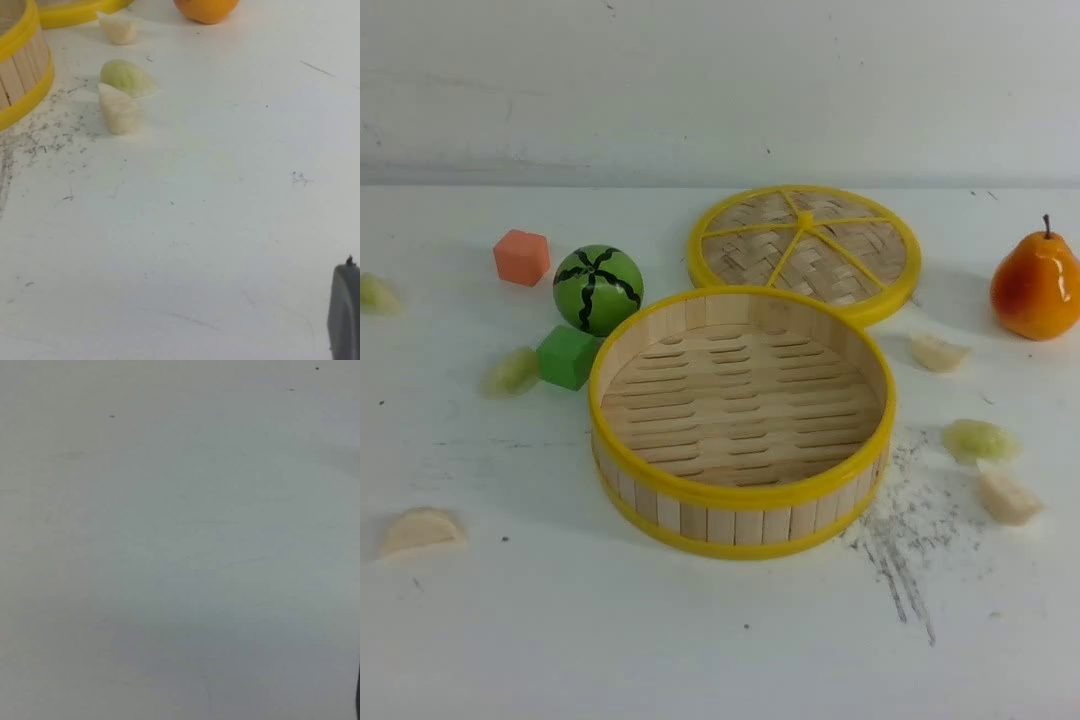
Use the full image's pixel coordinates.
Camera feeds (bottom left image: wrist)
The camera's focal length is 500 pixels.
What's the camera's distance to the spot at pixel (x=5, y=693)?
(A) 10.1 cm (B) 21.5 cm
B
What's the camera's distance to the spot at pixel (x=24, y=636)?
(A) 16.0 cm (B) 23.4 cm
B
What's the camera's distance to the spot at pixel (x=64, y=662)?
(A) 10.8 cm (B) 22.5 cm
B
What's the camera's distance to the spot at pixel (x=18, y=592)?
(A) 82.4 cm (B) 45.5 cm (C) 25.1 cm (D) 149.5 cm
C
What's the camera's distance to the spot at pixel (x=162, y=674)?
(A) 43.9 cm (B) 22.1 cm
B
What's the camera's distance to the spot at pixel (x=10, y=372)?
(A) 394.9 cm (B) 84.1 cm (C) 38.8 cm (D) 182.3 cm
C
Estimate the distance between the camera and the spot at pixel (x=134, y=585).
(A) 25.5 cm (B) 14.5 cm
A
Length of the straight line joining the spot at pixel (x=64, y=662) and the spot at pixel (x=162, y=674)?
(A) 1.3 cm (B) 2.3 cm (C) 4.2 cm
C
